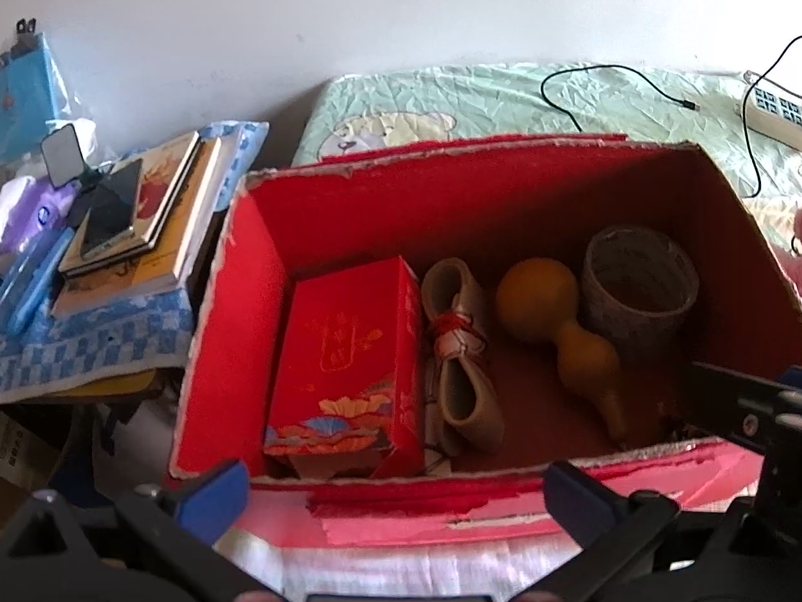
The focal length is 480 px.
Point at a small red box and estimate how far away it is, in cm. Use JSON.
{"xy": [344, 413], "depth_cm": 25.4}
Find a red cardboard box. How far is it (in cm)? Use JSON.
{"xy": [494, 204], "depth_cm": 28.2}
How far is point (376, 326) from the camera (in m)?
0.274
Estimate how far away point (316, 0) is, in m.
0.491
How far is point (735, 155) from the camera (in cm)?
41.2
